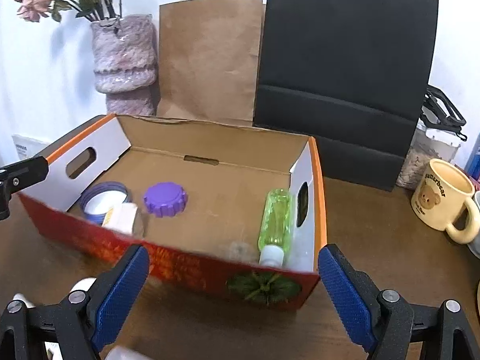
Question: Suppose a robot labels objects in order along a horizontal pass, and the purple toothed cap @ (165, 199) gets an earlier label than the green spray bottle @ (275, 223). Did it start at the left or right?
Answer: left

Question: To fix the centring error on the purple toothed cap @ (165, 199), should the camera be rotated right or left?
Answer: left

